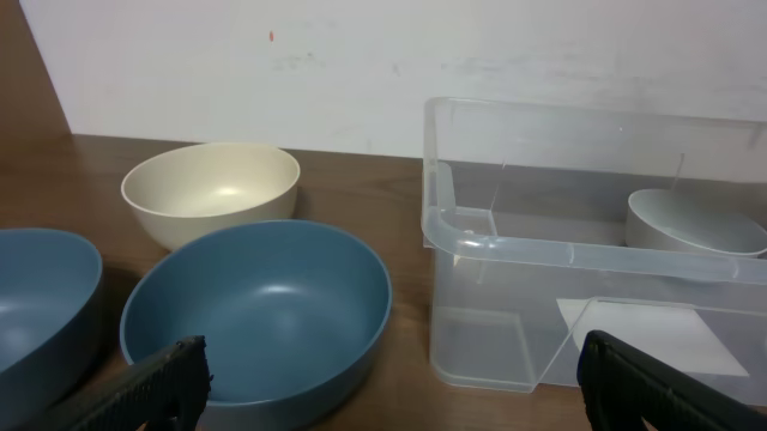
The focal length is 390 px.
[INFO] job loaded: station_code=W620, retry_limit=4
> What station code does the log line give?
The station code in the log line is W620.
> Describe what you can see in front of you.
Two blue bowls and a cream bowl sit on a dark brown surface, next to a clear plastic bin on the right. Another pale bowl can be seen at the far right, and a white wall or panel rises behind everything. The dark tips of your gripper show at the bottom of the view.
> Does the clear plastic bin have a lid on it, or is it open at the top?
The clear plastic bin is open at the top.
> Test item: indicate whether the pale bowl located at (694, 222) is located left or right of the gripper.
Right.
